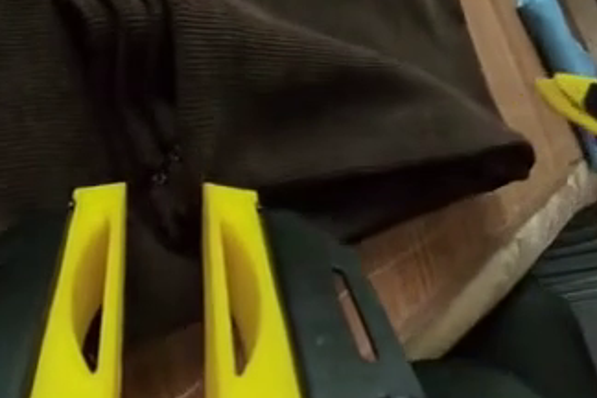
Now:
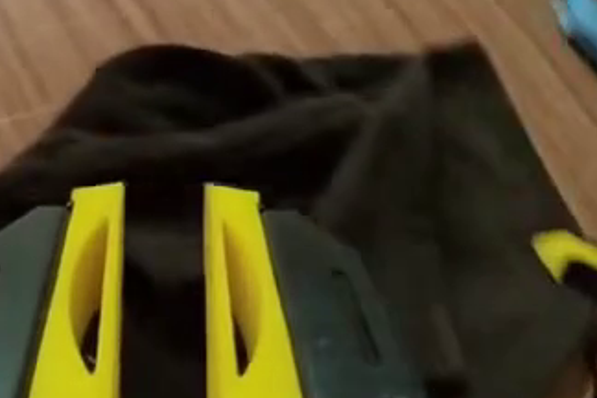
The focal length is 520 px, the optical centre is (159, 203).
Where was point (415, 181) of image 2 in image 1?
out of view
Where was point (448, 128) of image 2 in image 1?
out of view
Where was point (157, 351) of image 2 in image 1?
out of view
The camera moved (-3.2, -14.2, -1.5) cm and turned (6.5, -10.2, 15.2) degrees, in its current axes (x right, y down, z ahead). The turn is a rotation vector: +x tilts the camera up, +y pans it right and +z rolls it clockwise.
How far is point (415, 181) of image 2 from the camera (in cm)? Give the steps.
In image 1: out of view, so can't triangulate
Depth by eye ~ 33.0 cm
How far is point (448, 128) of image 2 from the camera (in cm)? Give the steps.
In image 1: out of view, so can't triangulate
Depth by eye ~ 35.6 cm
